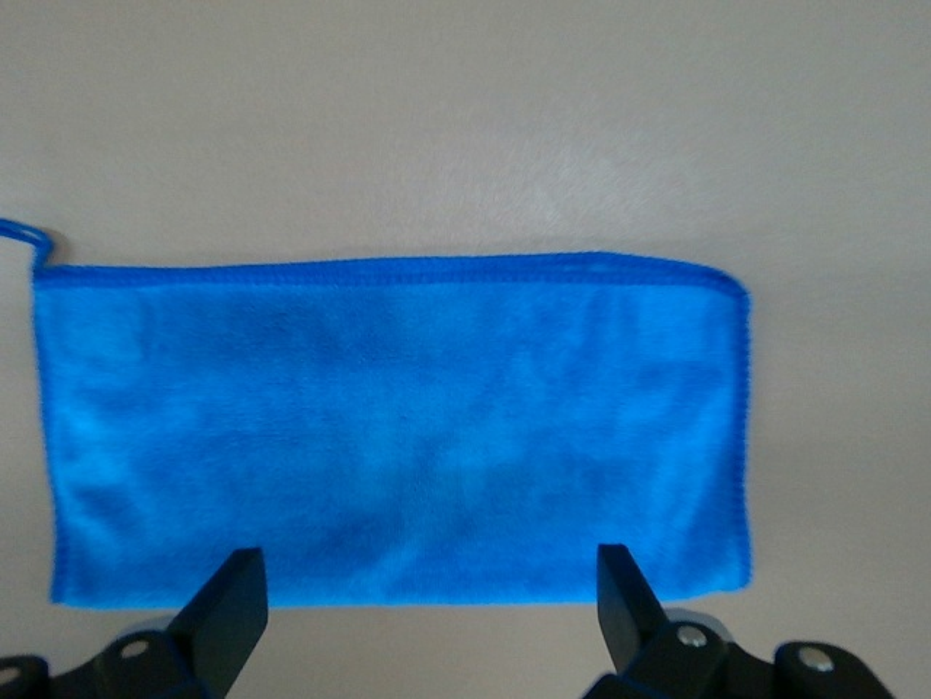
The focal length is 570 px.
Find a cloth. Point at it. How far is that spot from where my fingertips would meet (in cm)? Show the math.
Where the fingertips would meet: at (431, 557), depth ~ 16.4 cm
Cloth: at (428, 430), depth ~ 23.7 cm
Ahead = object depth - fingertip depth = 23.7 - 16.4 = 7.3 cm
Right of the fingertips ~ -0.6 cm
Down from the fingertips ~ -2.7 cm
Total distance = sqrt(ahead**2 + right**2 + down**2) = sqrt(7.3**2 + (-0.6)**2 + (-2.7)**2) = 7.8 cm
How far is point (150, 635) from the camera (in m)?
0.11
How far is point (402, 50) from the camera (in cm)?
21.8
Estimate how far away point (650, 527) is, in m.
0.24
